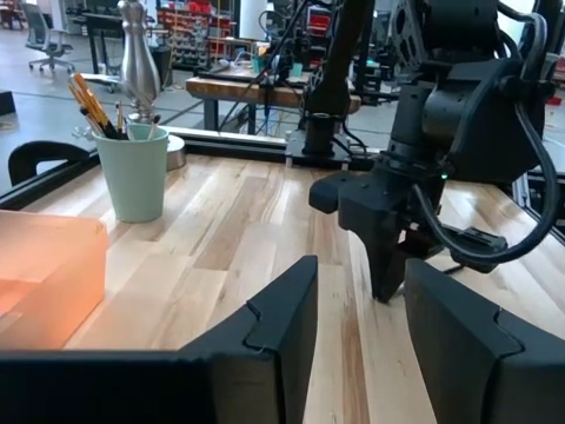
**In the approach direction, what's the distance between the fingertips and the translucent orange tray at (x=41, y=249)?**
21.5 cm

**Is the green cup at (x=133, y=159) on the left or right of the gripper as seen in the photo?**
left

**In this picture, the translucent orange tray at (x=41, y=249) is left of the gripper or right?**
left

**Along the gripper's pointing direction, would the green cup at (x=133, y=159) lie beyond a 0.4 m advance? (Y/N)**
N

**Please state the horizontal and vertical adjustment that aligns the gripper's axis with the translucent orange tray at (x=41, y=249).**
27.4 cm left; 8.9 cm down

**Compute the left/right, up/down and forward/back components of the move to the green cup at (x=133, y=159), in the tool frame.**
23.8 cm left; 3.1 cm down; 33.4 cm forward

